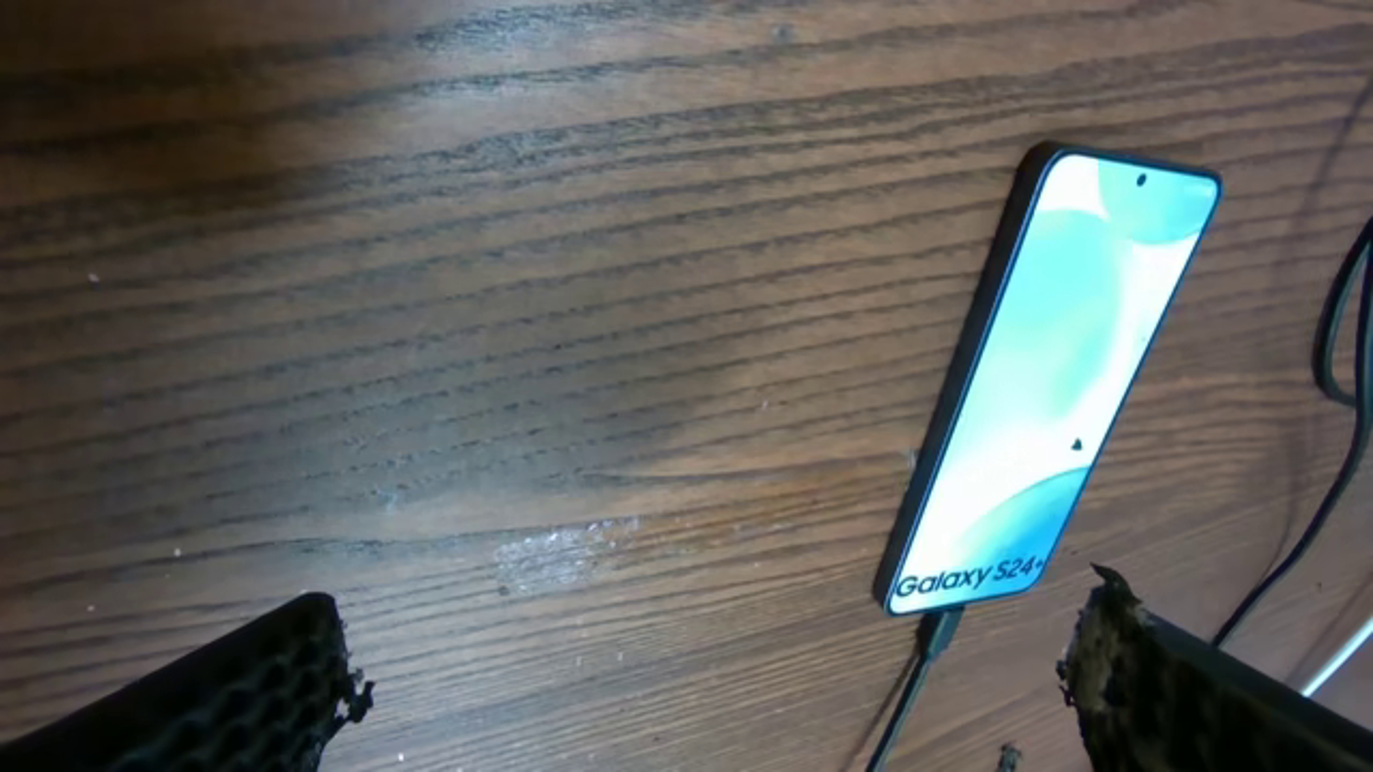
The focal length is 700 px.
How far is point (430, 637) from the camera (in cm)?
17.6
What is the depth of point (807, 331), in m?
0.179
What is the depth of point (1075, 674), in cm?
8.8
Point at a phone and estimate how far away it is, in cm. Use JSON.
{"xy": [1108, 213], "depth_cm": 19.0}
